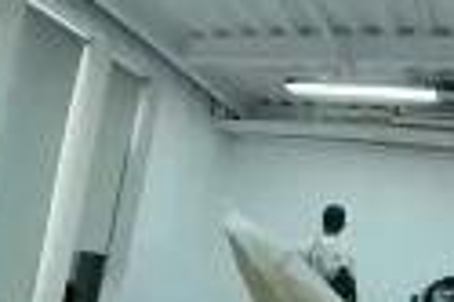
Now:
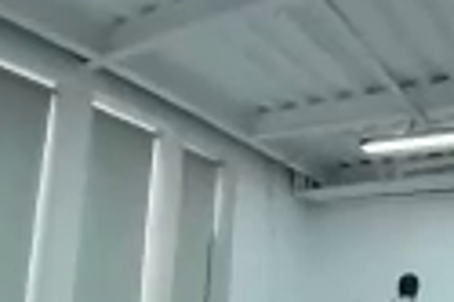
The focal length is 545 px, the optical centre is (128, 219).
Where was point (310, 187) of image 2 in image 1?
[229, 118]
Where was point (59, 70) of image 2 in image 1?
out of view
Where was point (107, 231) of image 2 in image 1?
[26, 130]
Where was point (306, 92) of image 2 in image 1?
[242, 23]
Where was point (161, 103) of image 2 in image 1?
[96, 10]
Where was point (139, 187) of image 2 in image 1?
[63, 91]
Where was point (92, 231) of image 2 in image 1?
[11, 128]
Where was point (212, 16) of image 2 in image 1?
out of view
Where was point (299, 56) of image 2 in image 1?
out of view
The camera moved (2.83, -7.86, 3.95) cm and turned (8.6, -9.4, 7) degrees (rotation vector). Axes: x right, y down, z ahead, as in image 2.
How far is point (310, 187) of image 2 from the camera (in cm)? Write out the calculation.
Same point in image 1: (229, 118)
Lens distortion: too large to triangulate
Estimated depth ≈ 540.6 cm
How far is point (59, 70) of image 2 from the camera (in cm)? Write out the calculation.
Same point in image 1: out of view, so can't triangulate
Estimated depth ≈ 362.6 cm
